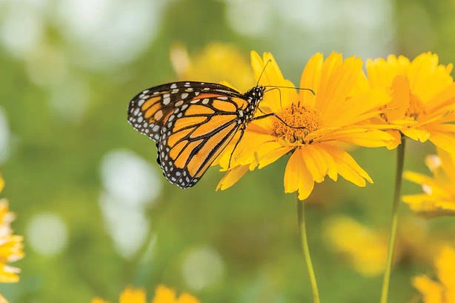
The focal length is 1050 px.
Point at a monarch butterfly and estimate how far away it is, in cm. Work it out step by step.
Location: (193, 123)
Edge pixels: (138, 130), (290, 87)
Size in the image = √((290 - 138)² + (130 - 87)²) = 158 px
Actual size ≈ 6.0 cm
Depth = focal length × actual size / size in the image = 1050 × 6.0 / 158 = 39.9 cm
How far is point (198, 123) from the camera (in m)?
0.40
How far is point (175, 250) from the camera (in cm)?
59.9
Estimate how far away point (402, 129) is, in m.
0.32
